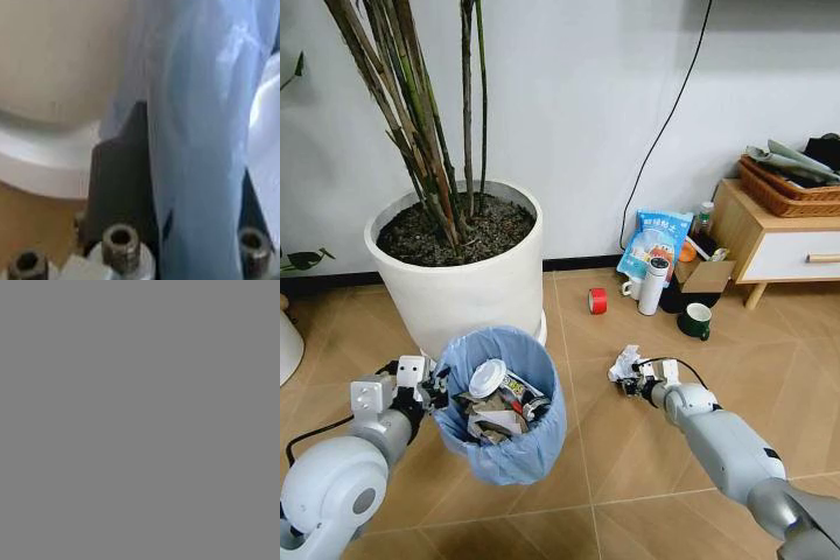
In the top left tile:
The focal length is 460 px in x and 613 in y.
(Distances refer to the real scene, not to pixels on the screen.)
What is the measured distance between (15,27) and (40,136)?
0.487 feet

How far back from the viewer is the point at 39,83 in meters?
0.328

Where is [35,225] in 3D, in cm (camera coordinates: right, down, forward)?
(-11.6, 7.0, 50.9)

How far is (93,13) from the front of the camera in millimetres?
282

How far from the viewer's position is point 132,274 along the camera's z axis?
3.60 inches

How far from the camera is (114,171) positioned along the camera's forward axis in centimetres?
11.1

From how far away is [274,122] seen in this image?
0.592 feet

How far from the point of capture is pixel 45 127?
427mm

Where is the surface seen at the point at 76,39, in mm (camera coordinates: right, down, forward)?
(-41, -49, 297)

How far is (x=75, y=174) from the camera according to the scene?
431 millimetres

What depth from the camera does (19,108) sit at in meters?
0.362

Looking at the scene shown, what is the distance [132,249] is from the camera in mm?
91

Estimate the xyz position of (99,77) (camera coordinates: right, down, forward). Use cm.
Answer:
(-2.9, -3.3, 32.5)
